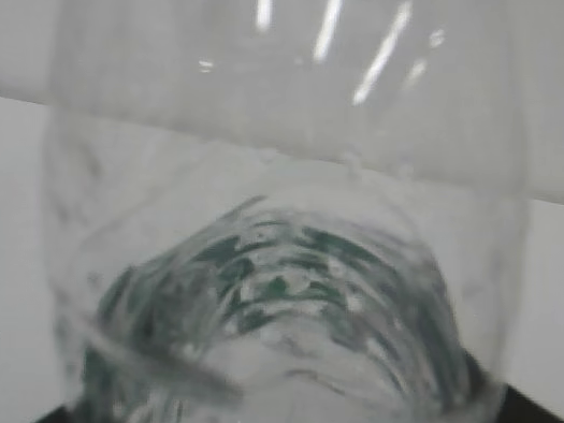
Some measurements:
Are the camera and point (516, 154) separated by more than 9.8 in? yes
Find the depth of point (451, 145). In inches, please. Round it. 18 in
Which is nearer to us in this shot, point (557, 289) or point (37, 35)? point (557, 289)
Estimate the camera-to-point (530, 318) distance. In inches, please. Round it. 14 in
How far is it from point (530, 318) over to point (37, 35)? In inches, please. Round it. 20 in
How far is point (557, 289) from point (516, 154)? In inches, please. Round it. 5 in
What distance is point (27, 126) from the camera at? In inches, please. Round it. 21 in
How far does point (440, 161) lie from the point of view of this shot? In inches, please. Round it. 18 in
